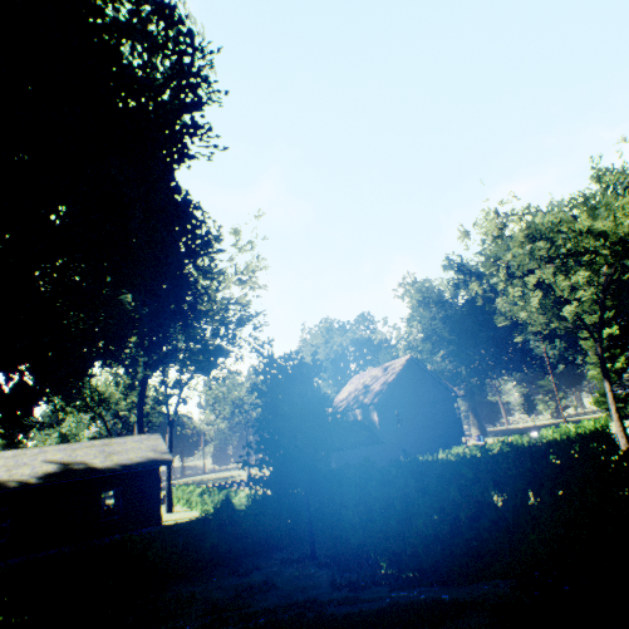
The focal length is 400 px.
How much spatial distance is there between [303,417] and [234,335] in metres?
24.4

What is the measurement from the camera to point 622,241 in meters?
29.9

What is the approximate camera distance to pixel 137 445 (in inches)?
1078

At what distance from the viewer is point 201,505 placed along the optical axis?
34432 millimetres

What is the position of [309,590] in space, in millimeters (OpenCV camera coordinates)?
(-139, 8409, 12023)

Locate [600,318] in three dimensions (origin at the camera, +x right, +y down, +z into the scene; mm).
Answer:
(23263, 297, 31003)

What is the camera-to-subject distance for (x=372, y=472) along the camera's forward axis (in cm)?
1360

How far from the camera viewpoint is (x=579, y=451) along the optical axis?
8.91m

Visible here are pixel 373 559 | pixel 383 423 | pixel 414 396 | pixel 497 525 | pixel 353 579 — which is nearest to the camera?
pixel 497 525

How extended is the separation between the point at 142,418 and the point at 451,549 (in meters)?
32.8

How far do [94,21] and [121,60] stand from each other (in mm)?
2588

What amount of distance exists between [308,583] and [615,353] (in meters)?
53.6

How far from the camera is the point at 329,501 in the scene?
16412mm

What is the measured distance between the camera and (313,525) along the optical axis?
1663 centimetres

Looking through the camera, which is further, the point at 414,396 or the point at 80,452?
the point at 414,396

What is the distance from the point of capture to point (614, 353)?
4927cm

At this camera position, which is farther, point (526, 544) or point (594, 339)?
point (594, 339)

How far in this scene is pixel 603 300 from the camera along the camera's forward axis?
31090 millimetres

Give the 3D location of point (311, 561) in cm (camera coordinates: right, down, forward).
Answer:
(-8, 945, 1512)

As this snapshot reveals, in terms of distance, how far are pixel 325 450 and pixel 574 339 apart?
6294cm

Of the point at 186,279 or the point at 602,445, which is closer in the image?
the point at 186,279

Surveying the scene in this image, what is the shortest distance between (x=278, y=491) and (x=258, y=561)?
3.65m

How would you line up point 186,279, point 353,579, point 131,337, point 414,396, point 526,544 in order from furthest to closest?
point 414,396, point 131,337, point 186,279, point 353,579, point 526,544
